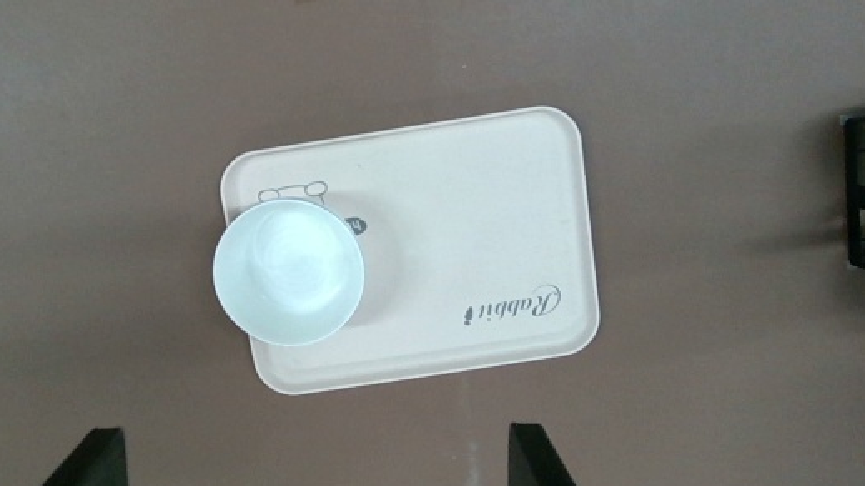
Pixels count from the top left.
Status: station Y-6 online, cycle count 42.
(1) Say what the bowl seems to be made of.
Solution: It looks like smooth plastic or ceramic, though the photo doesn't settle which.
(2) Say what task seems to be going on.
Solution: It looks like a pick-and-place task with the bowl and the tray, though whether the bowl is being put down or picked up isn't clear.
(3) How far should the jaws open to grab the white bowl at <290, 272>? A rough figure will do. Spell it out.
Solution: Twelve centimetres
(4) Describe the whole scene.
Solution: A pale blue-white bowl sits on the left side of an off-white rectangular tray with rounded corners, which has upside-down lettering and a partly covered line drawing on it. The tray lies on a plain brown surface. Two dark gripper tips show at the bottom edge, and part of a black object is visible at the right edge.
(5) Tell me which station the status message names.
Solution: The status message names station Y-6.
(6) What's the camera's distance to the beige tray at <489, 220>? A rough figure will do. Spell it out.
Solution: Fifty-five centimetres
